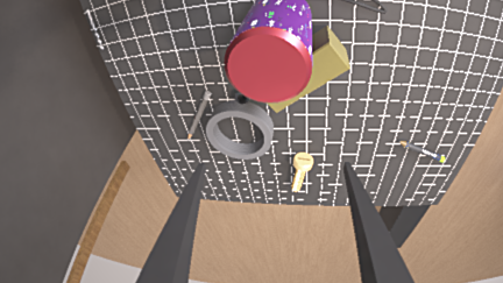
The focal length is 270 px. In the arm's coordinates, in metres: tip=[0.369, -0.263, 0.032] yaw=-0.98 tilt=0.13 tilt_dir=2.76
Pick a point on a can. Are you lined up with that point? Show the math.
Can: at (271, 48)
Spot straight below the gripper: (289, 60)
Error right in the image ~ -0.012 m
Error up in the image ~ 0.009 m
Image right, in the arm's axes = (cos(yaw), sin(yaw)) = (cos(-0.98), sin(-0.98)) = (0.557, -0.830)
Image up, in the arm's axes = (-sin(yaw), cos(yaw)) = (0.830, 0.557)
Move = error right * image right + error up * image up = -0.012 * (0.557, -0.830) + 0.009 * (0.830, 0.557) = (0.001, 0.015) m
Target = tip + move = (0.369, -0.263) + (0.001, 0.015) = (0.370, -0.248) m
Length of the move = sqrt(0.001**2 + 0.015**2) = 0.015 m
Lined up (within 0.02 m)? 0.015 < 0.02, so yes
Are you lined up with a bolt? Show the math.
Bolt: at (302, 164)
Spot straight below the gripper: (289, 60)
Error right in the image ~ 0.022 m
Error up in the image ~ -0.226 m
Image right, in the arm's axes = (cos(yaw), sin(yaw)) = (cos(-0.98), sin(-0.98)) = (0.557, -0.830)
Image up, in the arm's axes = (-sin(yaw), cos(yaw)) = (0.830, 0.557)
Move = error right * image right + error up * image up = 0.022 * (0.557, -0.830) + (-0.226) * (0.830, 0.557) = (-0.175, -0.144) m
Target = tip + move = (0.369, -0.263) + (-0.175, -0.144) = (0.194, -0.407) m
Length of the move = sqrt((-0.175)**2 + (-0.144)**2) = 0.227 m
Lined up (within 0.02 m)? 0.227 >= 0.02, so no
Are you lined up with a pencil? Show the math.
Pencil: at (199, 113)
Spot straight below the gripper: (289, 60)
Error right in the image ~ -0.131 m
Error up in the image ~ -0.154 m
Image right, in the arm's axes = (cos(yaw), sin(yaw)) = (cos(-0.98), sin(-0.98)) = (0.557, -0.830)
Image up, in the arm's axes = (-sin(yaw), cos(yaw)) = (0.830, 0.557)
Move = error right * image right + error up * image up = -0.131 * (0.557, -0.830) + (-0.154) * (0.830, 0.557) = (-0.201, 0.023) m
Target = tip + move = (0.369, -0.263) + (-0.201, 0.023) = (0.168, -0.240) m
Length of the move = sqrt((-0.201)**2 + 0.023**2) = 0.202 m
Lined up (within 0.02 m)? 0.202 >= 0.02, so no
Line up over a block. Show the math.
Block: at (321, 64)
Spot straight below the gripper: (289, 60)
Error right in the image ~ 0.029 m
Error up in the image ~ -0.043 m
Image right, in the arm's axes = (cos(yaw), sin(yaw)) = (cos(-0.98), sin(-0.98)) = (0.557, -0.830)
Image up, in the arm's axes = (-sin(yaw), cos(yaw)) = (0.830, 0.557)
Move = error right * image right + error up * image up = 0.029 * (0.557, -0.830) + (-0.043) * (0.830, 0.557) = (-0.020, -0.048) m
Target = tip + move = (0.369, -0.263) + (-0.020, -0.048) = (0.349, -0.311) m
Length of the move = sqrt((-0.020)**2 + (-0.048)**2) = 0.052 m
Lined up already (within 0.02 m)? 0.052 >= 0.02, so no
